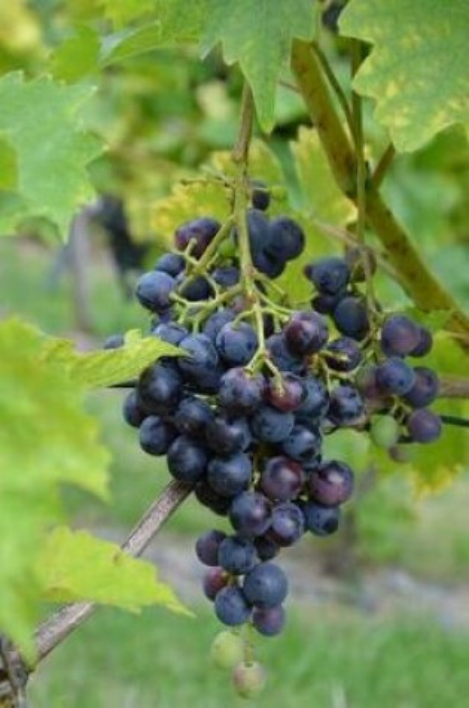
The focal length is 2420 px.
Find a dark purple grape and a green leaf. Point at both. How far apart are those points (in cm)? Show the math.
Dark purple grape: at (186, 459), depth ≈ 81.0 cm
Green leaf: at (100, 574), depth ≈ 72.7 cm
Offset across the image ≈ 3.9 cm
Depth offset = 81.0 − 72.7 = 8.3 cm
Distance = √(offset across the image² + depth offset²) = √(3.9² + 8.3²) = 9.2 cm
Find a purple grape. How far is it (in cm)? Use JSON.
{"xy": [282, 479], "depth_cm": 81.9}
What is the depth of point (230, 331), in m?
0.807
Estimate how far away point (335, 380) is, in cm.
86.1
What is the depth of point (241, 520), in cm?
81.4
